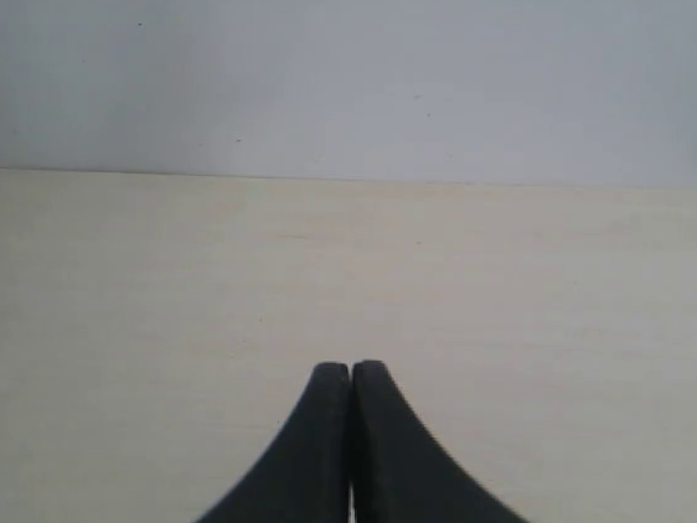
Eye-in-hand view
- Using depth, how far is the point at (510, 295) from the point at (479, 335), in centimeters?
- 6.3 centimeters
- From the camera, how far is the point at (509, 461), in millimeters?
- 340 millimeters
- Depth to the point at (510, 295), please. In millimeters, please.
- 485 millimeters
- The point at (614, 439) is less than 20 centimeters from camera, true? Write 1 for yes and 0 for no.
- 0
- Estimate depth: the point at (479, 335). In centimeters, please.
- 43.9 centimeters
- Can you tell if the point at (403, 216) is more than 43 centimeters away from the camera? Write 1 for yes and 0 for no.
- 1
